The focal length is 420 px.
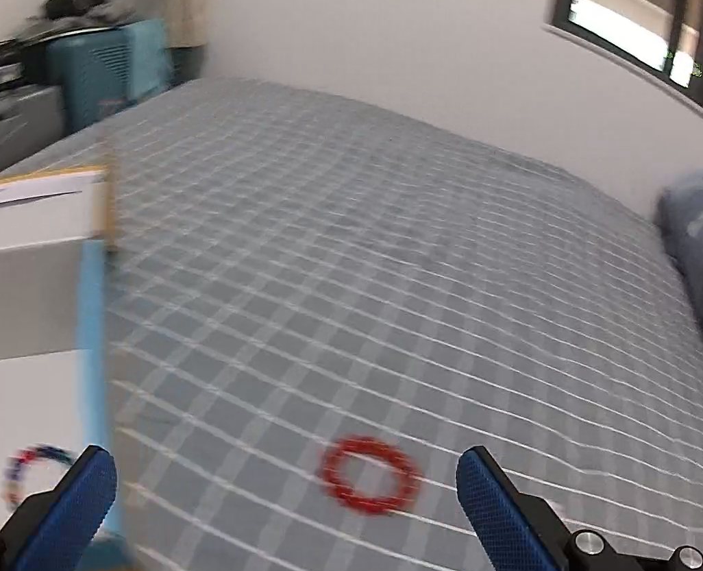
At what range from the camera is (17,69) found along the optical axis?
0.661 m

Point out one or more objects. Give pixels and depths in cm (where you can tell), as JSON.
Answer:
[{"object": "red bracelet", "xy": [371, 483]}, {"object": "grey checked bedspread", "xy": [349, 300], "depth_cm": 50.1}, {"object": "bed", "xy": [349, 232], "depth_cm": 64.3}, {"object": "dark-framed window", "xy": [691, 5]}]

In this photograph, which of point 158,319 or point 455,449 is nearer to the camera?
point 455,449

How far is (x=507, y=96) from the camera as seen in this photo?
995 mm

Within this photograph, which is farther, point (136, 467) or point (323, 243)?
point (323, 243)

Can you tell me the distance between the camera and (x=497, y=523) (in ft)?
0.279

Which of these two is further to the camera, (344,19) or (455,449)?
(344,19)

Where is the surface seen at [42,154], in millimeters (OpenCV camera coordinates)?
(-637, -305, 694)

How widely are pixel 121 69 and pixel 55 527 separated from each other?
1.183 m

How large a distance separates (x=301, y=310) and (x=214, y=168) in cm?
42.0

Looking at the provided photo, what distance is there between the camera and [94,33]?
31.53 inches

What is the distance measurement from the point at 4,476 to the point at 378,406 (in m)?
0.329

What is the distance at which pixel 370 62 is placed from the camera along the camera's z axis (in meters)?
1.056

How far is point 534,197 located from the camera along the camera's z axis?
90.8 centimetres

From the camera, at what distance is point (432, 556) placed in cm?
26.1

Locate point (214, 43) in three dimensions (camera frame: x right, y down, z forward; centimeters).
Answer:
(-39.8, -78.5, 113.7)

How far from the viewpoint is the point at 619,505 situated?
12.84 inches

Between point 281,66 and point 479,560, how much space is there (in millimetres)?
1255
